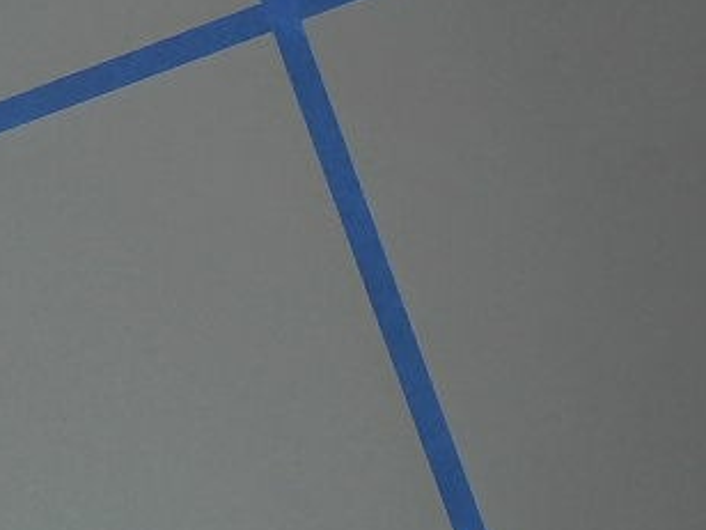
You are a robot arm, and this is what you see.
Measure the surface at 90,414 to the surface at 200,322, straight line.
Close to 5 centimeters.

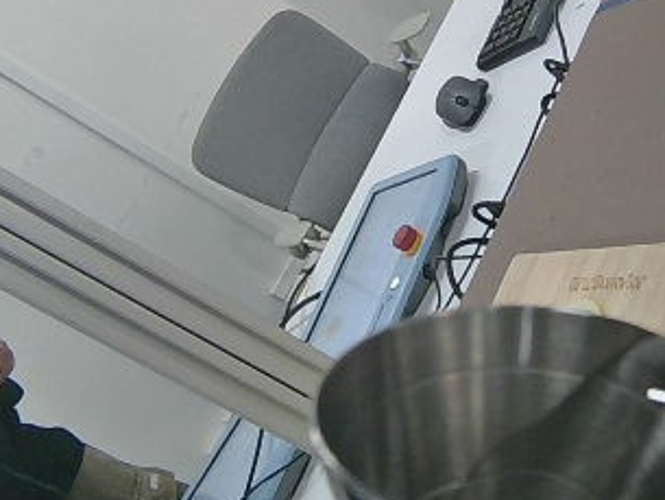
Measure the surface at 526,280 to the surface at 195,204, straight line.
Close to 207 centimeters.

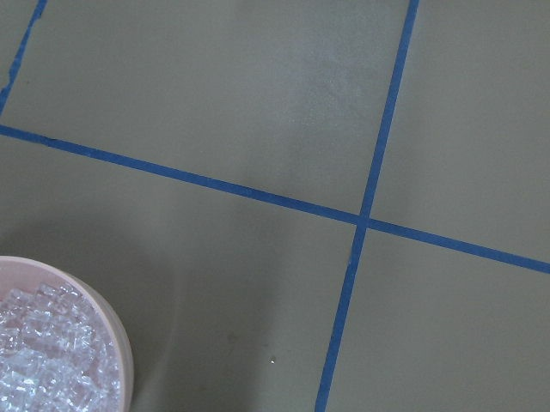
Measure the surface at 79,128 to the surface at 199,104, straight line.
Close to 13 centimeters.

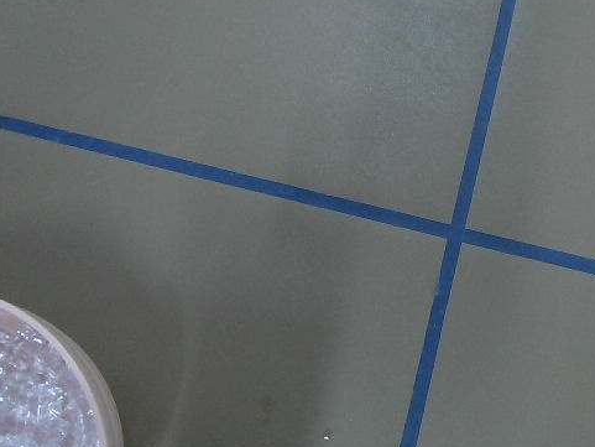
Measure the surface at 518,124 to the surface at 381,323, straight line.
Close to 17 centimeters.

